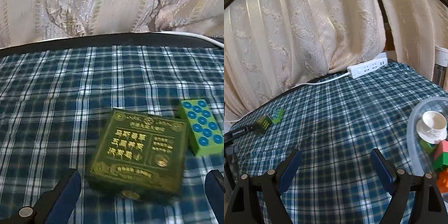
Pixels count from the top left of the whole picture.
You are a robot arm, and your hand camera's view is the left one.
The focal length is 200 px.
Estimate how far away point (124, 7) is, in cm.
27.9
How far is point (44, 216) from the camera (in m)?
0.07
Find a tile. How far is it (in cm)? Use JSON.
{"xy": [203, 130], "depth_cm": 18.0}
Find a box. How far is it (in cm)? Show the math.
Pixel: (141, 154)
Edges: (96, 148), (184, 163)
Apparent size = √((184 − 96)² + (163 − 148)²) = 89 px
True size ≈ 6.3 cm
Depth = focal length × true size / apparent size = 200 × 6.3 / 89 = 14.2 cm
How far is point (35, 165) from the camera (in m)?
0.16
